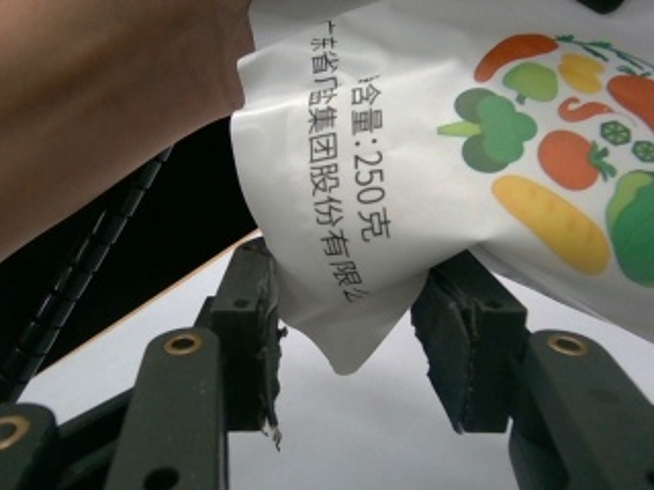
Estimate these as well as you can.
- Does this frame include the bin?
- no
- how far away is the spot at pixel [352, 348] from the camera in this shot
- 107 millimetres
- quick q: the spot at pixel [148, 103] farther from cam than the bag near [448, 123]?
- yes
